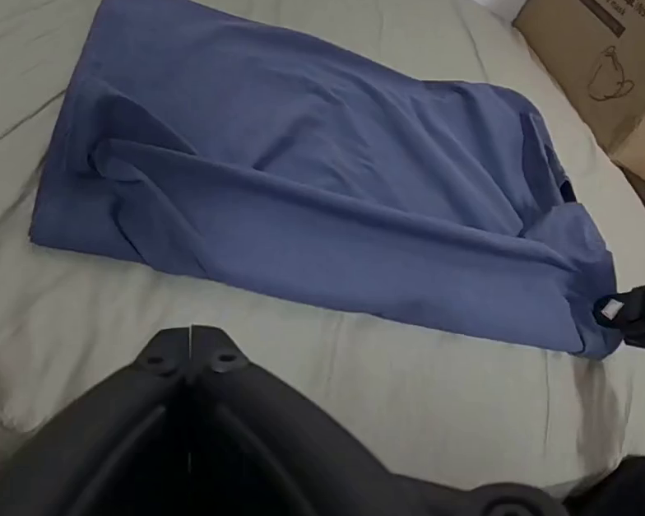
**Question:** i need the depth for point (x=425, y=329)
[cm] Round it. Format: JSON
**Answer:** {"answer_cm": 36}

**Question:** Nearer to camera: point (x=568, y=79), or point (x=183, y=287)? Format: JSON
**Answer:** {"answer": "point (x=183, y=287)"}

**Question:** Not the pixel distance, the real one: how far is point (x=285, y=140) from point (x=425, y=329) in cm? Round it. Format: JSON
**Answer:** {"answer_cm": 20}

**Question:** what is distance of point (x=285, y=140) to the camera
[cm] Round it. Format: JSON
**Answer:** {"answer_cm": 40}

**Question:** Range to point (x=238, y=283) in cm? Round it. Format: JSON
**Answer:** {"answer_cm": 30}

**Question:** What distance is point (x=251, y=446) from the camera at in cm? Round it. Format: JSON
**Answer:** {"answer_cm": 8}

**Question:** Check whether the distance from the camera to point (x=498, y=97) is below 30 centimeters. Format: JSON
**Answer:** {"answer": false}

